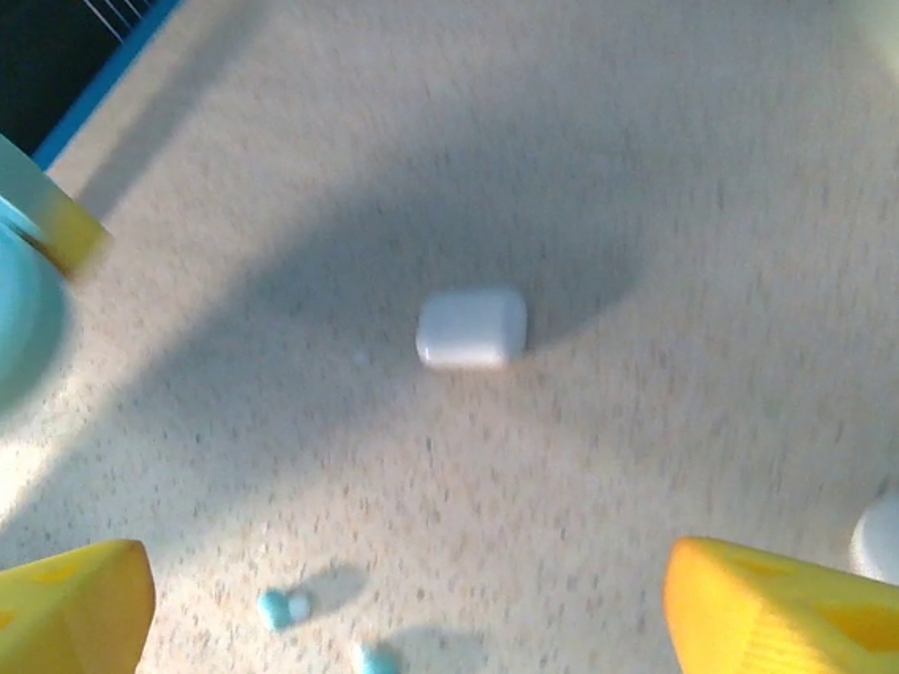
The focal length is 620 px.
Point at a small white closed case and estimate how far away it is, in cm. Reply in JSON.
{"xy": [473, 327], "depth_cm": 32.4}
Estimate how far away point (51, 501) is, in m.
0.414
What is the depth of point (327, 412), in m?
0.360
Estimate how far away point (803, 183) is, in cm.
31.1
